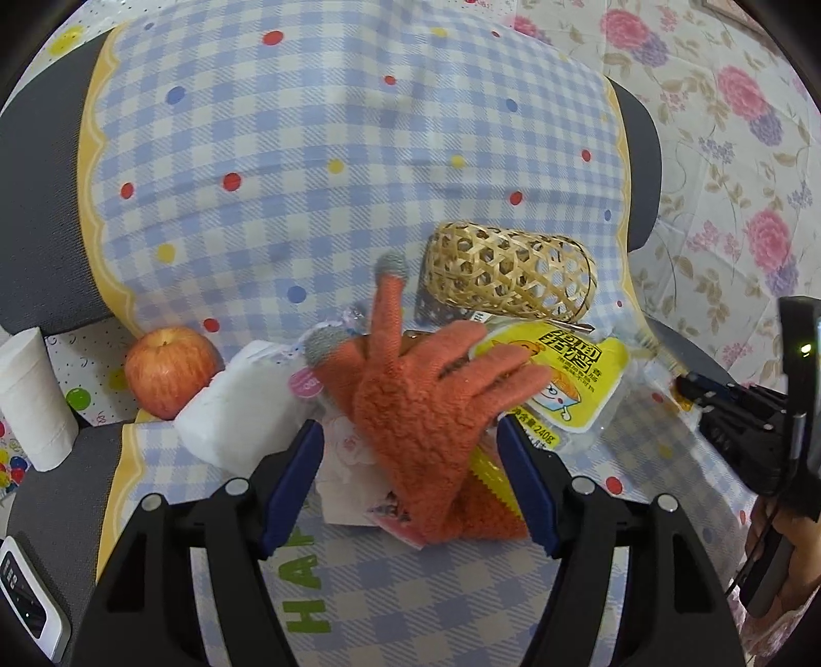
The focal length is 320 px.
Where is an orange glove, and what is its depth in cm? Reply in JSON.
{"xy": [423, 420], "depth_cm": 13.2}
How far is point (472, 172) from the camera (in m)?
0.245
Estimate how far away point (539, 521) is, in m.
0.071
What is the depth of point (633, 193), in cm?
31.9
